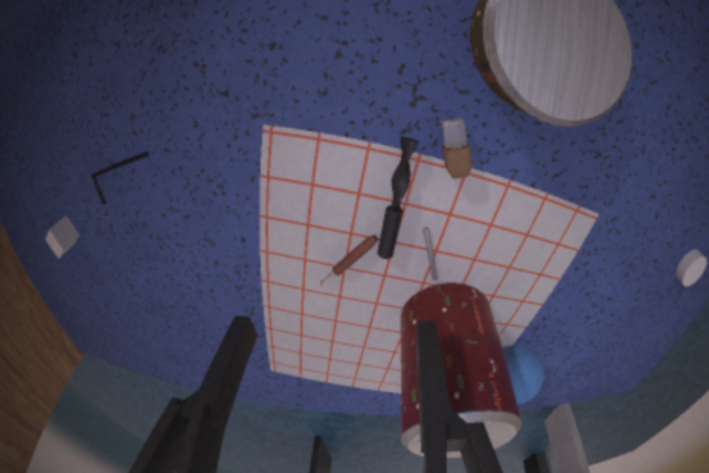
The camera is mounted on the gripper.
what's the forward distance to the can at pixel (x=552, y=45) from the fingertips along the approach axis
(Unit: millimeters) 34 millimeters.
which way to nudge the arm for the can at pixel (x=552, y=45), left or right Right.
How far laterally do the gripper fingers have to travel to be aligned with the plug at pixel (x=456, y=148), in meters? 0.066 meters to the right.
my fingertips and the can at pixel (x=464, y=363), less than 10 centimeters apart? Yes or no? Yes.
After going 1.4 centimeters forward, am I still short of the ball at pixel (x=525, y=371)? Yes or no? Yes.
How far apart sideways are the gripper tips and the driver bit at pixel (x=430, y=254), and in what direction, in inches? 2.3 inches to the right.
